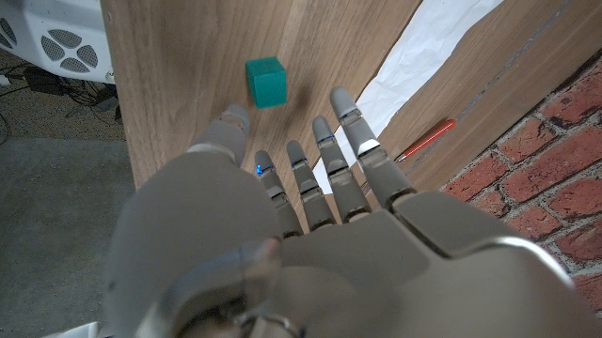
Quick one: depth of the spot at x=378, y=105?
around 262mm
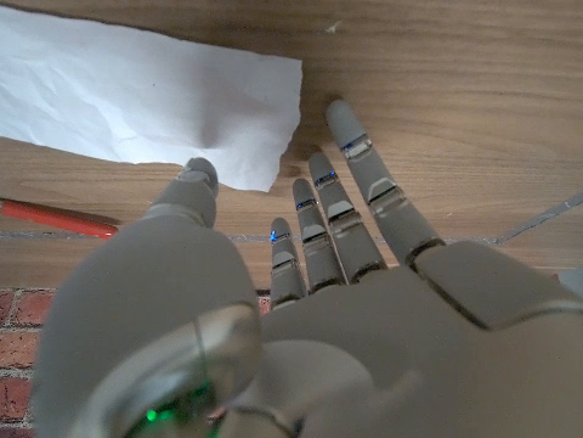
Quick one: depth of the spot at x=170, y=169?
around 205mm
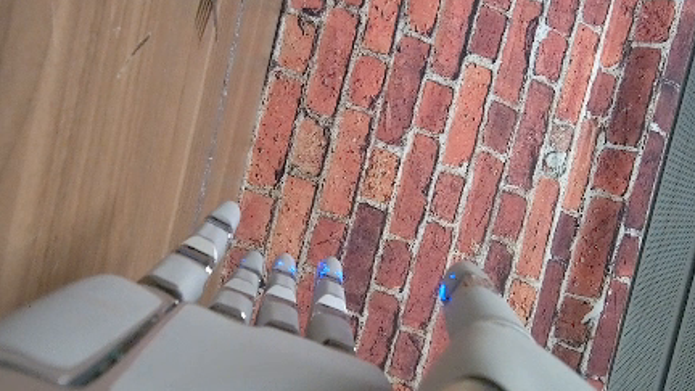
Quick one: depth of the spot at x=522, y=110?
around 757mm
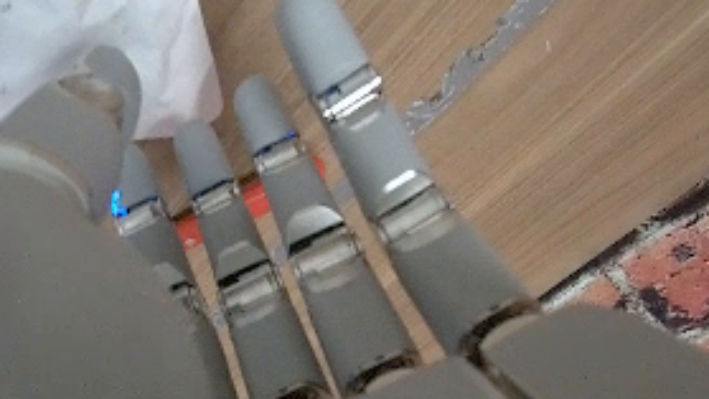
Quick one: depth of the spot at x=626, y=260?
around 477mm
